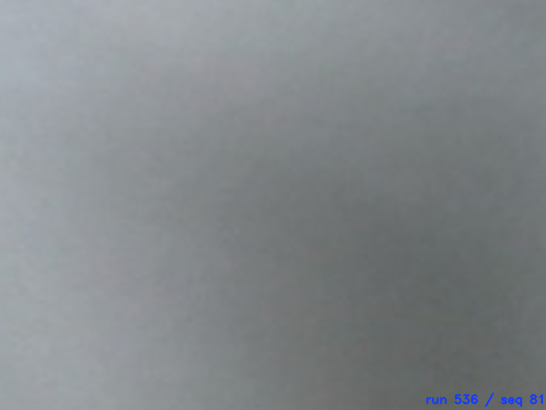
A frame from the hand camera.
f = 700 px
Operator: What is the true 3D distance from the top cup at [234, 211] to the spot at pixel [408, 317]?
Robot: 1.6 cm.
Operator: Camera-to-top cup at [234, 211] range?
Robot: 5.1 cm.
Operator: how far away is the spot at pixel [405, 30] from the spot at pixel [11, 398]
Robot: 4.3 cm.
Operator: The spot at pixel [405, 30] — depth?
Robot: 5.1 cm.
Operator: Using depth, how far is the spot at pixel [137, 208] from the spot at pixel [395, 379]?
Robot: 2.5 cm.
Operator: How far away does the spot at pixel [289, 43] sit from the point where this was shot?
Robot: 4.9 cm.
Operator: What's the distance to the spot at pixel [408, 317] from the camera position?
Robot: 5.6 cm.
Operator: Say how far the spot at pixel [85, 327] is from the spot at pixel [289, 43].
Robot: 2.6 cm.
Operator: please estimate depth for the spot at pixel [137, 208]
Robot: 5.1 cm.
